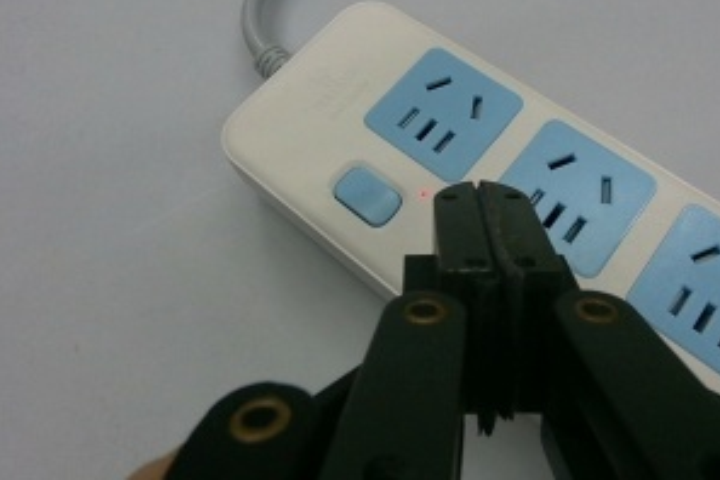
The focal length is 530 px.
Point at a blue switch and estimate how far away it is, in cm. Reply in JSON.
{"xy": [364, 192], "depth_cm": 14.0}
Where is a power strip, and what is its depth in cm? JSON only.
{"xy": [386, 120], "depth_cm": 14.9}
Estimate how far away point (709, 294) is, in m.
0.124
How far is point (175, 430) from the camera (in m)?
0.145
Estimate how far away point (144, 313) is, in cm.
15.9
